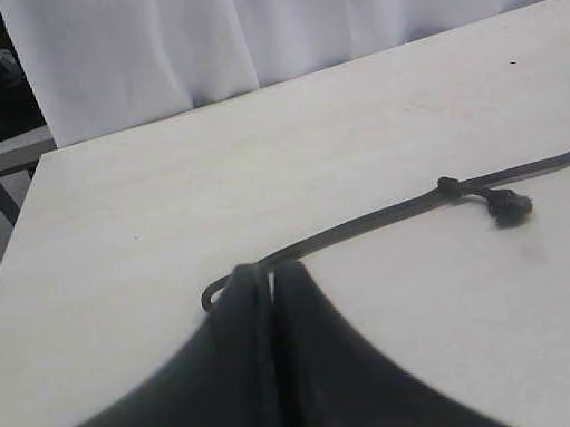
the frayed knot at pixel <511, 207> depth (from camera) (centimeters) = 39.8
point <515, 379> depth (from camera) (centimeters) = 30.0
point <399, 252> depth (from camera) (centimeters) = 39.3
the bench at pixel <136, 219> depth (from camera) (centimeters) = 50.2
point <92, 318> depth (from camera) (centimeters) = 41.0
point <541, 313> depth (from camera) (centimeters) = 32.9
